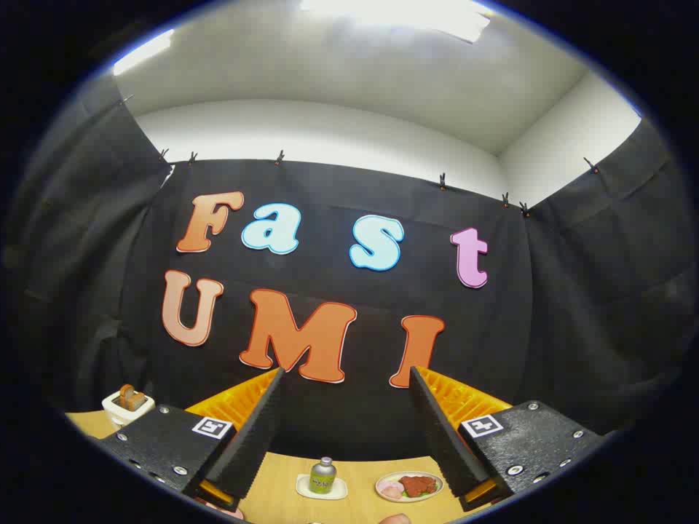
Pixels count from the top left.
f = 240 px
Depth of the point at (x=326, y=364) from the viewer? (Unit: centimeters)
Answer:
67.2 cm
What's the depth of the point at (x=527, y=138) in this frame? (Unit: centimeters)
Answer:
160.5 cm
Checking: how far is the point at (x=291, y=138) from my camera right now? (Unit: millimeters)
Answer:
1626 mm
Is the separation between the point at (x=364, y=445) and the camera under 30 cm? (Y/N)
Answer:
N
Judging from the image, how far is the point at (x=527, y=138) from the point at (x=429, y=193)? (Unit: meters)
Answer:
1.991 m
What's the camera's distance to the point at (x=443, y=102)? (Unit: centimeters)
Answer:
165.2 cm
